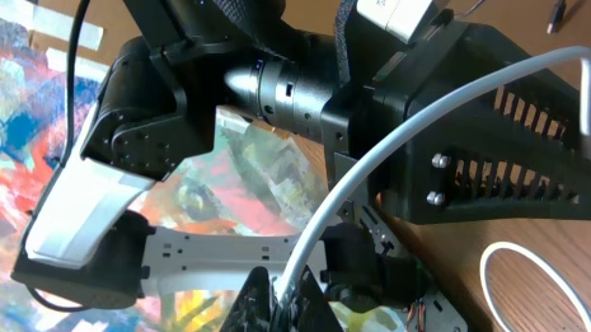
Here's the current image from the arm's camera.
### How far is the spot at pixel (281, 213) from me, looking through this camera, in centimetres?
116.6 cm.

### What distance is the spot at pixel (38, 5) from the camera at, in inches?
29.3 in.

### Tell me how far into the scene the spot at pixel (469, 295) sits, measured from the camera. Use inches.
19.7 in.

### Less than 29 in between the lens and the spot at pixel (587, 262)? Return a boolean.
True

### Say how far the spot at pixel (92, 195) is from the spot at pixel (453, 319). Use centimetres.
40.2 cm.

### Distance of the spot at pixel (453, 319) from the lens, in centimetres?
47.7 cm.

